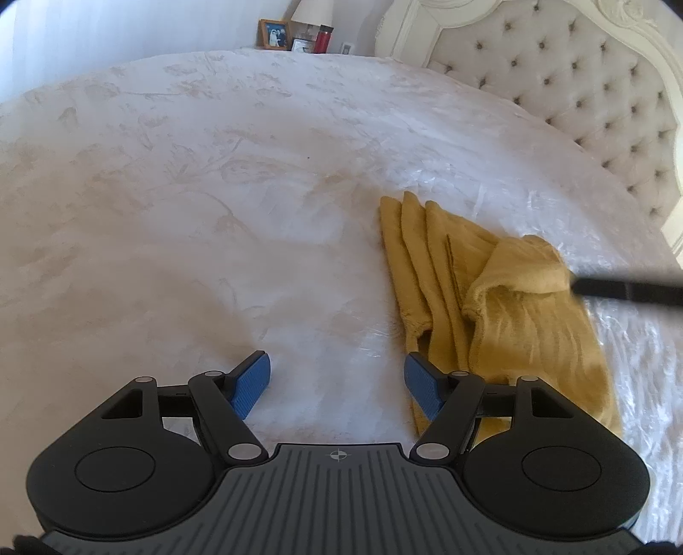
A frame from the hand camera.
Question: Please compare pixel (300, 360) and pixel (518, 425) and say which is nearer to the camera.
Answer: pixel (518, 425)

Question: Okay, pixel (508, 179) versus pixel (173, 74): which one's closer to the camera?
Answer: pixel (173, 74)

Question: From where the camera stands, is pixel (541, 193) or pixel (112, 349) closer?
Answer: pixel (112, 349)

